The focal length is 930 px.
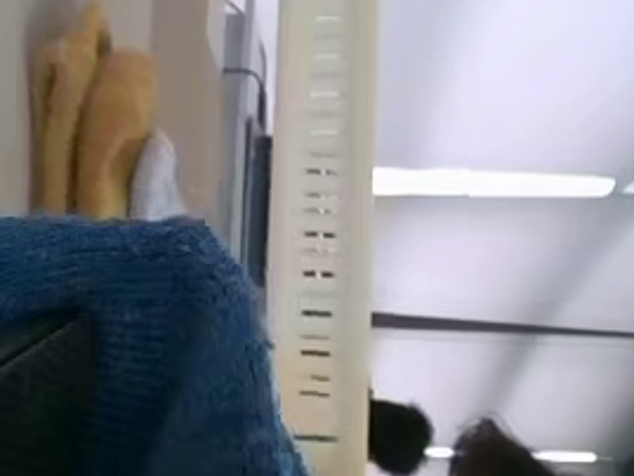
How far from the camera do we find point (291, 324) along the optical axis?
44.9 cm

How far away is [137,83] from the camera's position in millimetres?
261

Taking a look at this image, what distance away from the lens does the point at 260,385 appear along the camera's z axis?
0.095m

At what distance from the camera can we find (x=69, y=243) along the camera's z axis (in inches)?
3.92

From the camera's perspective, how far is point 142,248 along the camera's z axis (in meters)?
0.100

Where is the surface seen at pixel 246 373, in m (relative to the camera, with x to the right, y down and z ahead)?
(-0.007, 0.014, 0.096)

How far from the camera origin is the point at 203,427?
94 mm

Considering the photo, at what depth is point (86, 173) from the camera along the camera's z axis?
25.1cm

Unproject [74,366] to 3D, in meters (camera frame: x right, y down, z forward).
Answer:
(-0.025, 0.013, 0.094)

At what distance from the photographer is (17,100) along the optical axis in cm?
23.9

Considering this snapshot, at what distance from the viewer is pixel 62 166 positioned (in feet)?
0.816

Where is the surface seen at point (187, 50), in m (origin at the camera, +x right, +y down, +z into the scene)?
(-0.074, -0.107, 0.532)
